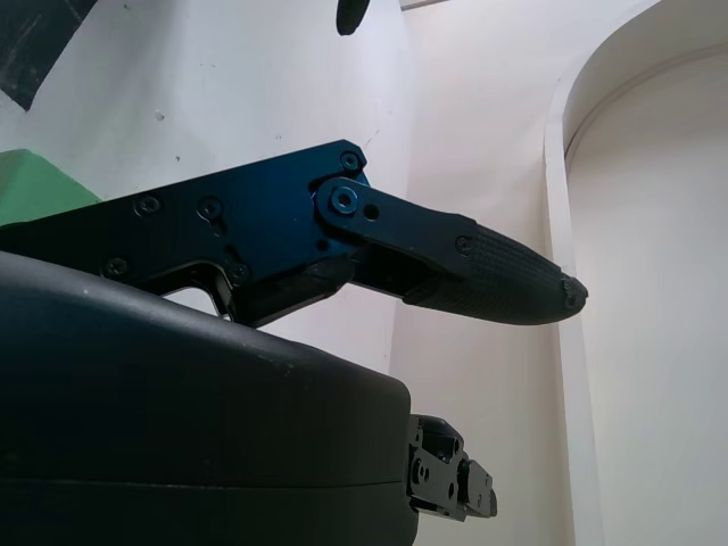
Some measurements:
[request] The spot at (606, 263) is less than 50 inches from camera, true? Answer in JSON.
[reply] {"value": true}
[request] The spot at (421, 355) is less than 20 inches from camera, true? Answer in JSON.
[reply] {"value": false}
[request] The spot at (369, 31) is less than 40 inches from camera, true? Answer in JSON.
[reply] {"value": true}
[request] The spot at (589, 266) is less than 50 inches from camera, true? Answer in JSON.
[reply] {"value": true}
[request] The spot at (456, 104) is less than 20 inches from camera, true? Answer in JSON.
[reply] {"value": false}
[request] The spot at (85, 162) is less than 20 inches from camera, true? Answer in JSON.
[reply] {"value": true}
